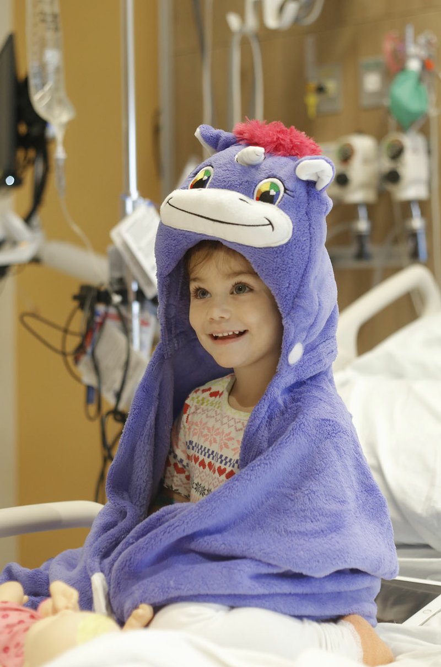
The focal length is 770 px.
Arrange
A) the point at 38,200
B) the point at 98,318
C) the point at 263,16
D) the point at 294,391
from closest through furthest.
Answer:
the point at 294,391
the point at 98,318
the point at 38,200
the point at 263,16

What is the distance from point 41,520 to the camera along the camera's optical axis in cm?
119

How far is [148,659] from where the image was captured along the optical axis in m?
0.67

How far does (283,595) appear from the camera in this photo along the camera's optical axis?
90 cm

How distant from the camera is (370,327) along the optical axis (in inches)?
98.8

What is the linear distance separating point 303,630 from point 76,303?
2070 mm

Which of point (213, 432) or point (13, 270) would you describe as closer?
point (213, 432)

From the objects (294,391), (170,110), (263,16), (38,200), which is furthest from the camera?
(170,110)

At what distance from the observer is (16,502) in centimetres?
281

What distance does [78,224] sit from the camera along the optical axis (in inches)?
113

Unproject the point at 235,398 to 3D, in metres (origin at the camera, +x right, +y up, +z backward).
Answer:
(0.02, -0.09, -1.12)

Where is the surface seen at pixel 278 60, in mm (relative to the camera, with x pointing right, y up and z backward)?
(200, 940, -2652)

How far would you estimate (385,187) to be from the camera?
2.33 m

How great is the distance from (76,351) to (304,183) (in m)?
0.97

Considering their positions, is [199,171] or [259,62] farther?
[259,62]

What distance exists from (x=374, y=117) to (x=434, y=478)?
146 centimetres

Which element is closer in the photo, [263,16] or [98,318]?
[98,318]

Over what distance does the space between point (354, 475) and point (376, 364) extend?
2.87ft

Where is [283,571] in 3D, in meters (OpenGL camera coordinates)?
(0.07, -0.28, -0.90)

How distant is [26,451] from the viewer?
9.36 feet

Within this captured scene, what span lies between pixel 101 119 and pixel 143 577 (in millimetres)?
2202

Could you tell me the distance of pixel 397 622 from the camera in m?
1.09

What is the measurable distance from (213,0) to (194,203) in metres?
2.07
